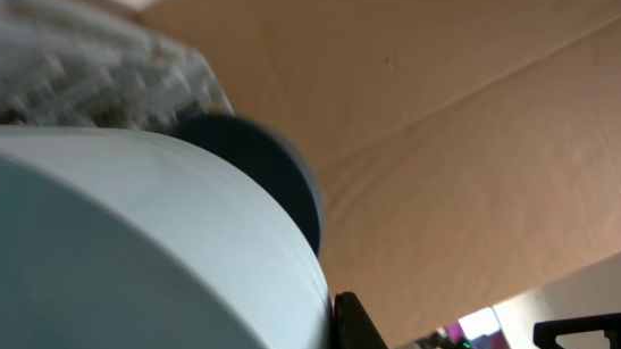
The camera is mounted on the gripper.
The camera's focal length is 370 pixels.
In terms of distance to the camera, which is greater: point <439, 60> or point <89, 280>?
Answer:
point <439, 60>
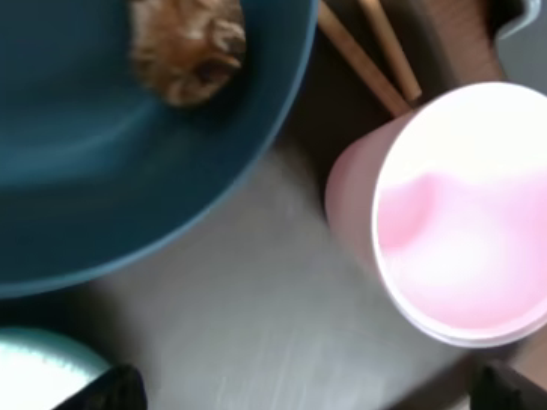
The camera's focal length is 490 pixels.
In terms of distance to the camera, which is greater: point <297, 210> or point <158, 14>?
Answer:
point <297, 210>
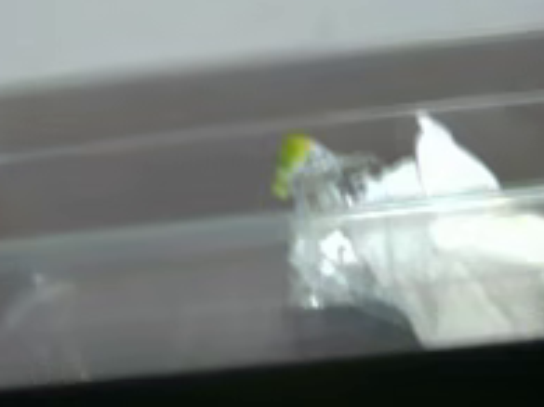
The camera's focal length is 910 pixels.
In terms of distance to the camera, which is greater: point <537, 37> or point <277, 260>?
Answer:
point <537, 37>
